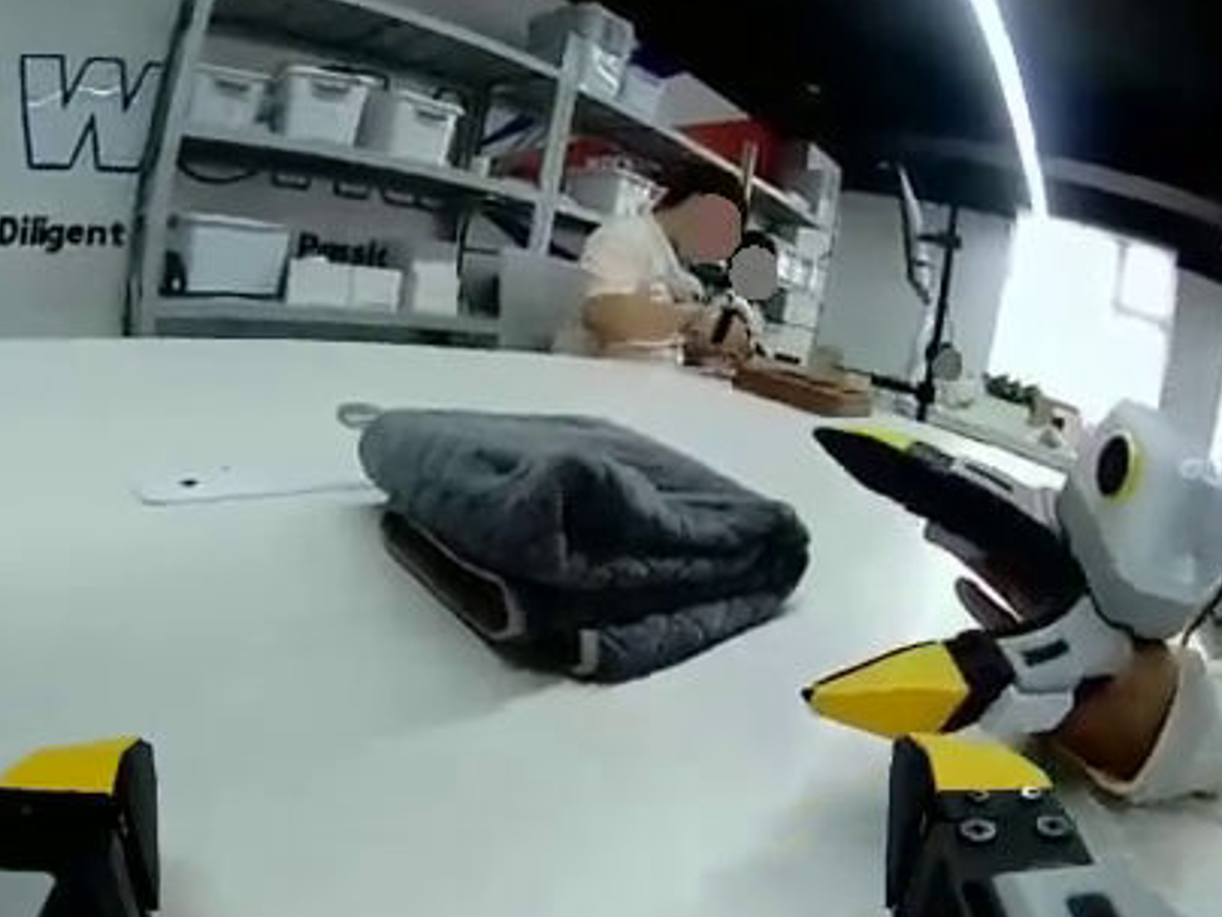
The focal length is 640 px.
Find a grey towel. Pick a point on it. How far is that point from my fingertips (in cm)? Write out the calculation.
Where the fingertips would meet: pixel (504, 711), depth ~ 12.4 cm
Grey towel: pixel (576, 540), depth ~ 22.9 cm
Forward = object depth - fingertip depth = 22.9 - 12.4 = 10.5 cm
Right of the fingertips ~ 2.4 cm
Down from the fingertips ~ -2.4 cm
Straight-line distance = sqrt(forward**2 + right**2 + down**2) = sqrt(10.5**2 + 2.4**2 + (-2.4)**2) = 11.0 cm
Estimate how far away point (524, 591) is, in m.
0.232
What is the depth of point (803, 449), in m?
0.789
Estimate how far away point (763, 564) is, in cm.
29.7
